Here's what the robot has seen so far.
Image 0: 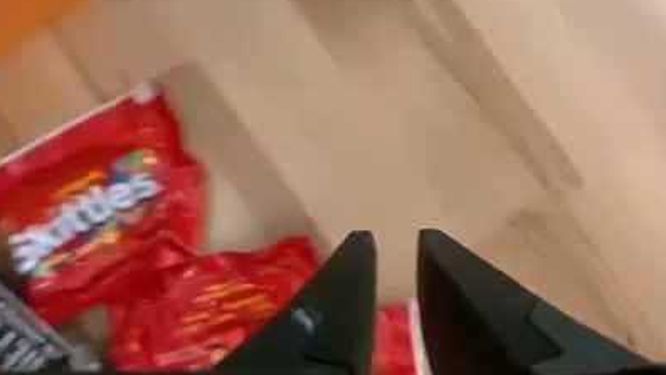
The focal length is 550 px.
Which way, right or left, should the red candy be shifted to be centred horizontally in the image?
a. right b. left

a.

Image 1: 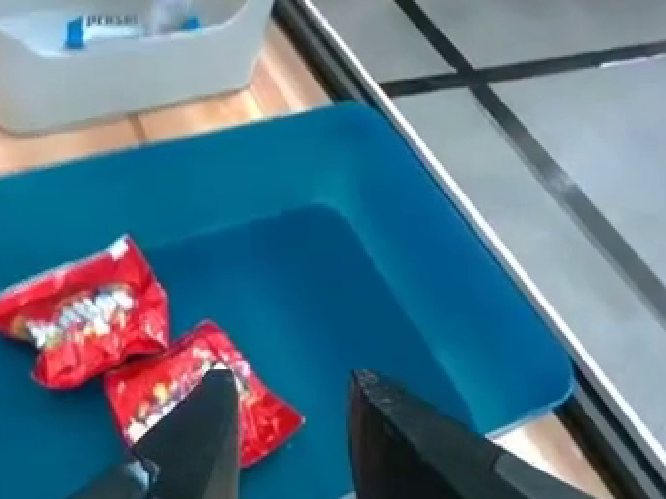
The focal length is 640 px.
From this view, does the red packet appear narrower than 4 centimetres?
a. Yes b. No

b.

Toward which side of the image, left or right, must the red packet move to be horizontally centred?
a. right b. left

a.

